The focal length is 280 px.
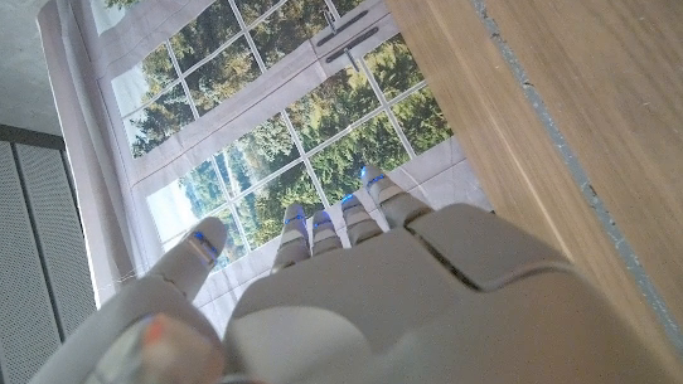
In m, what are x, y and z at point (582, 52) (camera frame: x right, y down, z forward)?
(0.182, -0.098, 0.231)

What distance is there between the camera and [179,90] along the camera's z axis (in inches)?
26.30

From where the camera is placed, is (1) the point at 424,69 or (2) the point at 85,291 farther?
(2) the point at 85,291

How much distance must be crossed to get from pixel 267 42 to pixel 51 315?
50.46 inches

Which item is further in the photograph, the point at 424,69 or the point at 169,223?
the point at 169,223

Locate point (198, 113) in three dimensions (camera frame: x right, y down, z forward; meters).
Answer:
(-0.351, -0.175, 0.654)

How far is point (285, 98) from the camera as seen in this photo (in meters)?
0.621

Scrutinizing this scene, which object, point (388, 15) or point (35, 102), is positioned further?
point (35, 102)

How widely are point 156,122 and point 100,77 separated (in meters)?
0.240

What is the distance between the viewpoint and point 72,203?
1251mm

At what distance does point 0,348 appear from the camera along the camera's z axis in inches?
33.64

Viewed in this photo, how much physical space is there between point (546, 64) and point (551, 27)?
0.107 ft

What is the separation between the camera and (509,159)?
407mm

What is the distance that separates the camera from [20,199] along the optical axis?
107.4cm

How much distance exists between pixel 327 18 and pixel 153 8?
490 millimetres

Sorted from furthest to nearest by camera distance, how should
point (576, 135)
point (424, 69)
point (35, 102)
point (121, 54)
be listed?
point (35, 102), point (121, 54), point (424, 69), point (576, 135)

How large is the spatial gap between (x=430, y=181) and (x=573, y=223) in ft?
0.813

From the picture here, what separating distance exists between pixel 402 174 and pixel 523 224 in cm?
20.9

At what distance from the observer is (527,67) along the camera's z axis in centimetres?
29.4

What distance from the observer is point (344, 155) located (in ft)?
1.943

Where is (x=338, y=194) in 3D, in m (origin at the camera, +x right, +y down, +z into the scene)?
(-0.010, 0.004, 0.585)

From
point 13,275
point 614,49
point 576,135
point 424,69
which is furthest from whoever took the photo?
point 13,275

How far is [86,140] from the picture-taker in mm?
679
